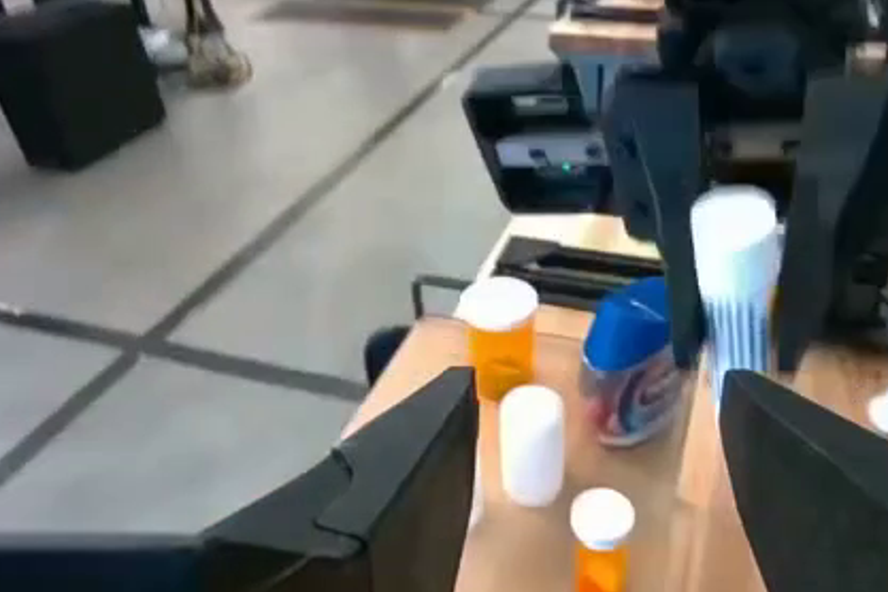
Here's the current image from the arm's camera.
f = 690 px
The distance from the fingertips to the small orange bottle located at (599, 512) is 20.2 centimetres.
